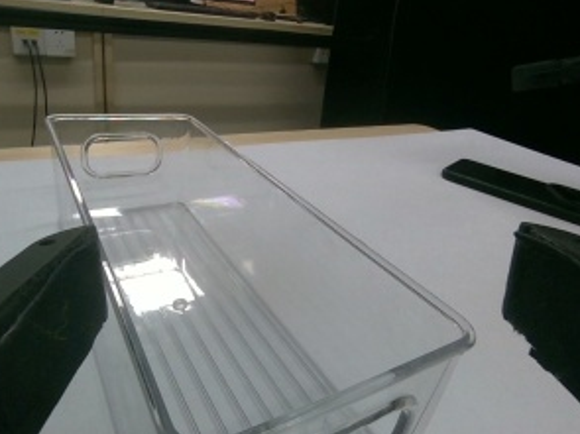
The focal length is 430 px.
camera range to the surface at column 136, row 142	301mm
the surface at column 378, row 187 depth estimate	445mm
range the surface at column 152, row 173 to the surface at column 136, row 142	28mm
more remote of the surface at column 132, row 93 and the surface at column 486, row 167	The surface at column 132, row 93
